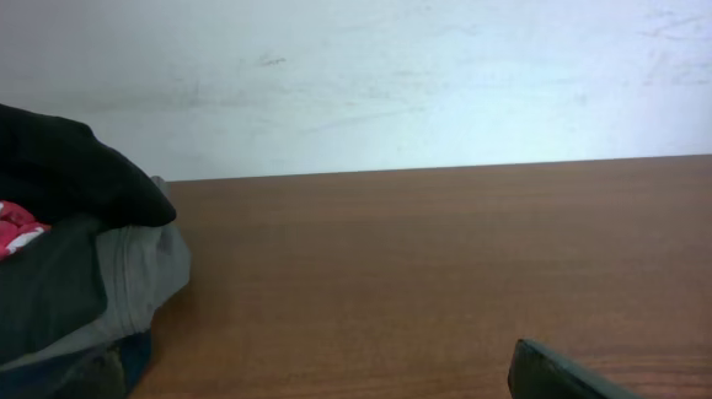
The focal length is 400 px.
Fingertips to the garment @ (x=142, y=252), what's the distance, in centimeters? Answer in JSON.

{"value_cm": 26.7}

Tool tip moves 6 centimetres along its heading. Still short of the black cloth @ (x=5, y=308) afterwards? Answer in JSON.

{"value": true}

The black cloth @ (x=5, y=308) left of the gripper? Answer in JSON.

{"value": true}

